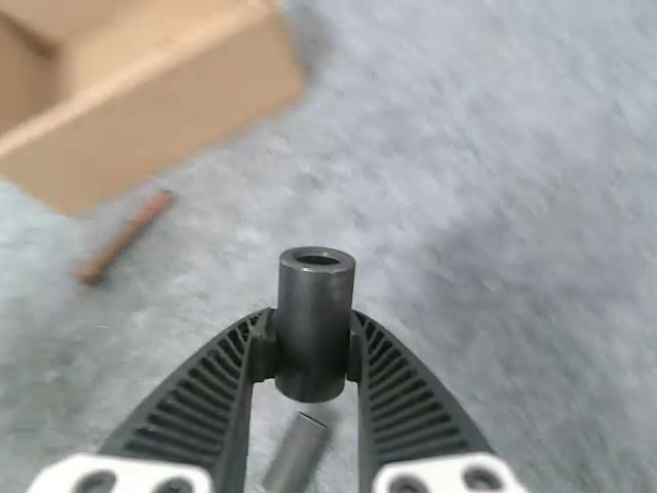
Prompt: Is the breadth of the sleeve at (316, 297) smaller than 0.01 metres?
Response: No.

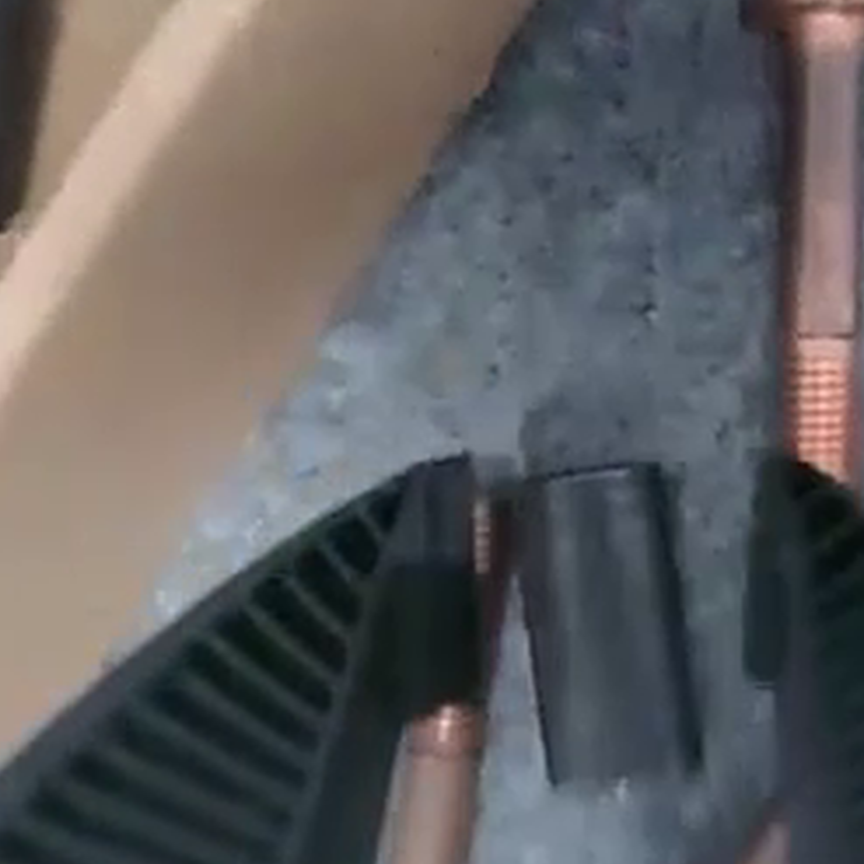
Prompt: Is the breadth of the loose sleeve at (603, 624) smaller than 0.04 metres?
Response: Yes.

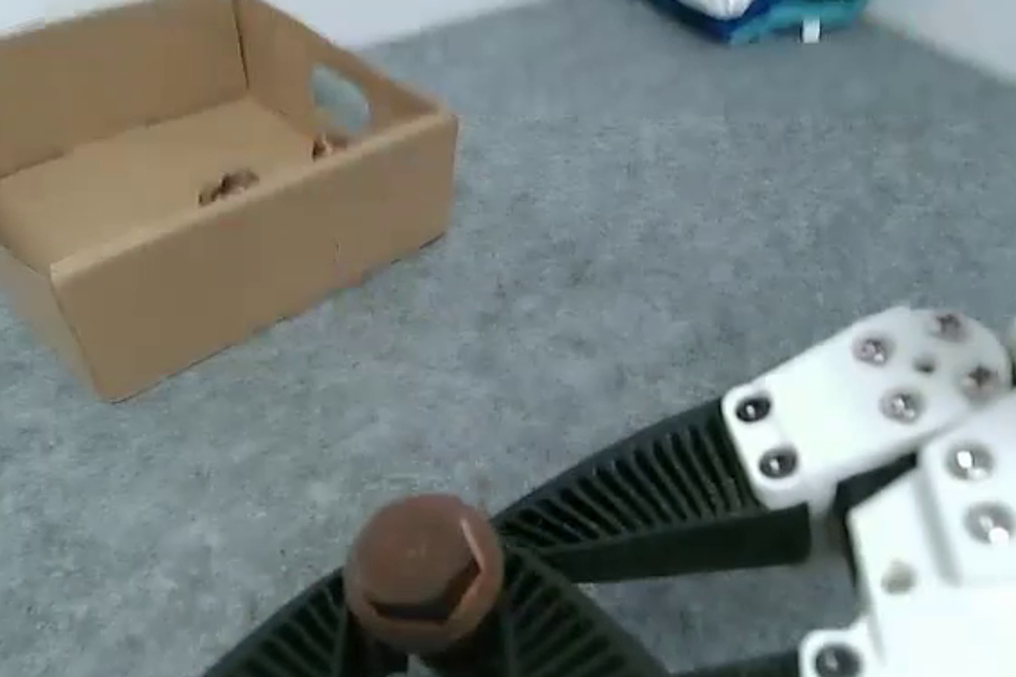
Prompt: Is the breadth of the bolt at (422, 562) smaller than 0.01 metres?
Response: No.

